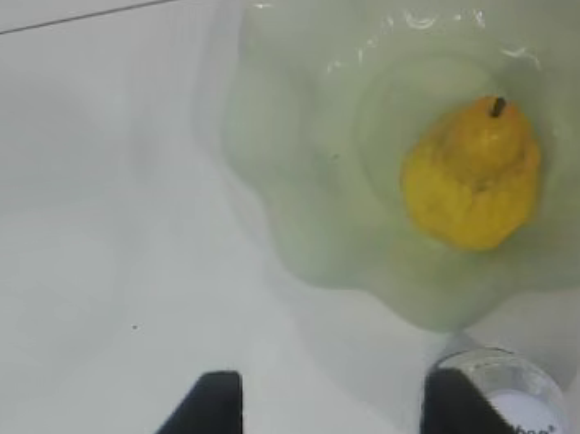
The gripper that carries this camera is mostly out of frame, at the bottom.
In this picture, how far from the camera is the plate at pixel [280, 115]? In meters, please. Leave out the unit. 0.427
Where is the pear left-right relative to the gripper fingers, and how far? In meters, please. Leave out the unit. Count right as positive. 0.067
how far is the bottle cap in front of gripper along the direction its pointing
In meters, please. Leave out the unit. 0.104
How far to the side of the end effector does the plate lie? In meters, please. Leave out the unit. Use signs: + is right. -0.022
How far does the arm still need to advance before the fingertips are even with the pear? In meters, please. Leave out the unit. 0.250
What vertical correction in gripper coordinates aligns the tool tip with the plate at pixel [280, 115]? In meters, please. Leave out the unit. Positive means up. -0.030
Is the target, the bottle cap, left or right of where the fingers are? right
